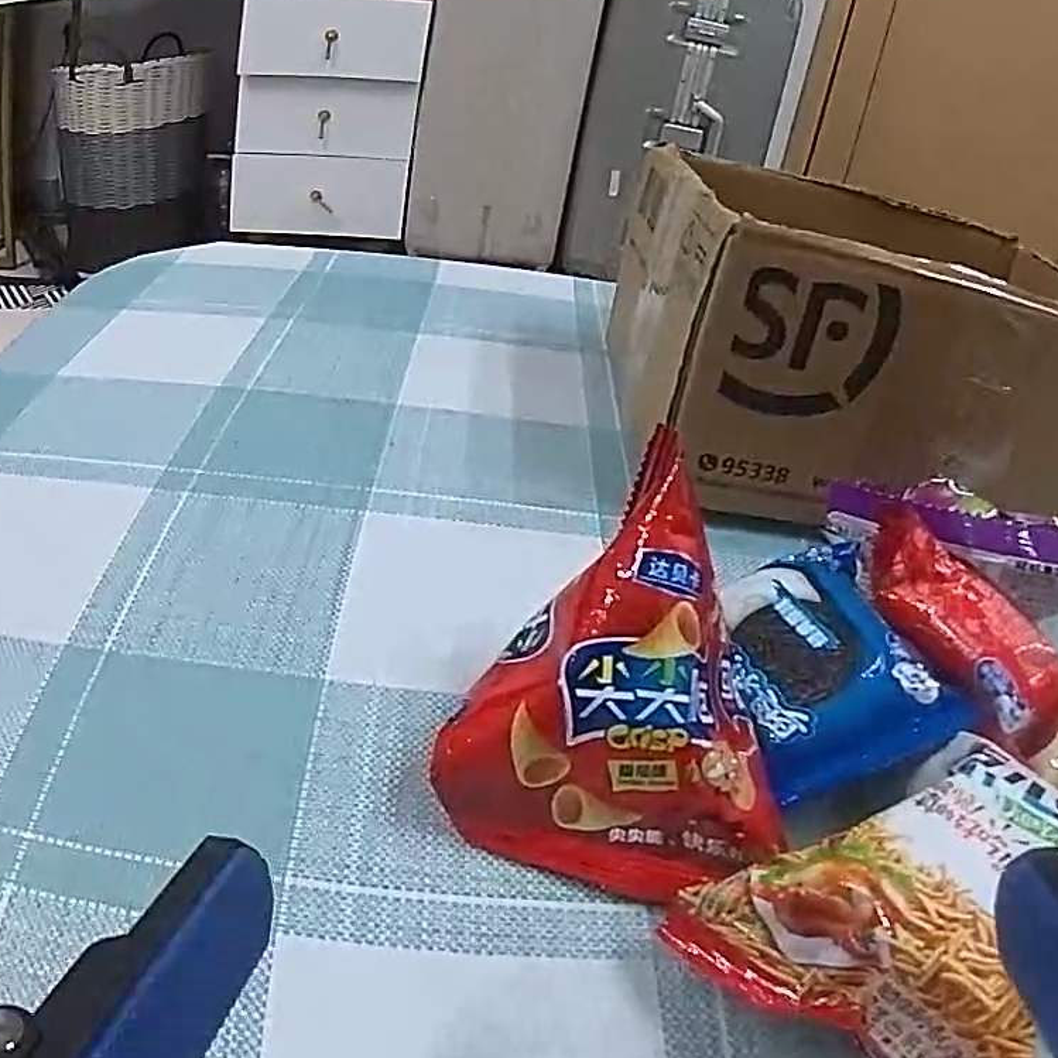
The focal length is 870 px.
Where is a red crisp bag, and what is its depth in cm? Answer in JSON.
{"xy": [598, 756], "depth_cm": 20.4}
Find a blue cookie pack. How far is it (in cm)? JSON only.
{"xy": [841, 705], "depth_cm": 23.9}
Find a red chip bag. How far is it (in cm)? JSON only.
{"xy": [966, 629], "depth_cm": 24.8}
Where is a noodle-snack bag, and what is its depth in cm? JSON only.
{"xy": [865, 928], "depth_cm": 17.0}
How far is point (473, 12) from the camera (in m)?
1.582
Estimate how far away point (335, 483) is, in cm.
34.6
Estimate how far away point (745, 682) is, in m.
0.243
